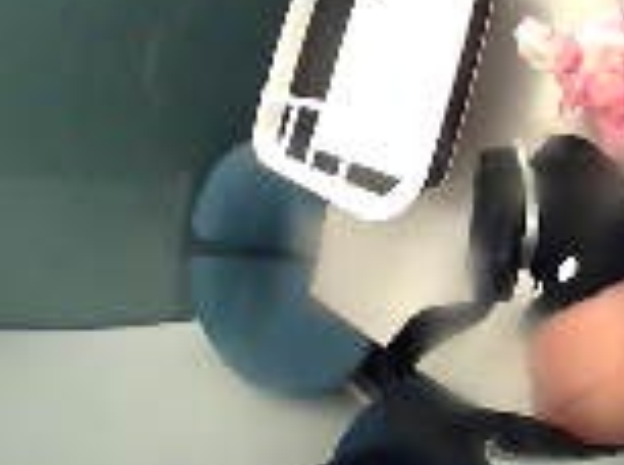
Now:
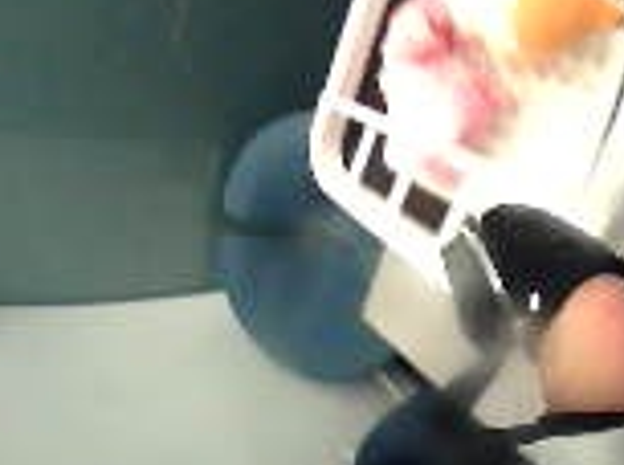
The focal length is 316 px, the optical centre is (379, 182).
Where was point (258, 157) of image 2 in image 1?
[224, 182]
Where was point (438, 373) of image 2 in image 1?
[378, 330]
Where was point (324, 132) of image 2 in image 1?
[264, 122]
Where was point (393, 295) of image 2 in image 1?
[333, 264]
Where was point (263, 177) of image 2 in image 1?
[228, 199]
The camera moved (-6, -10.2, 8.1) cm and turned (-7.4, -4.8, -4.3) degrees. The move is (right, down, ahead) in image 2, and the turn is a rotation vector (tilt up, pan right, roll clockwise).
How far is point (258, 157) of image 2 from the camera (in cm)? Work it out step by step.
Match in image 1: (224, 182)
Lens distortion: too large to triangulate
Depth ≈ 101.7 cm
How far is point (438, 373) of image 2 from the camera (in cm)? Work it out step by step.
Match in image 1: (378, 330)
Lens distortion: too large to triangulate
Depth ≈ 39.7 cm
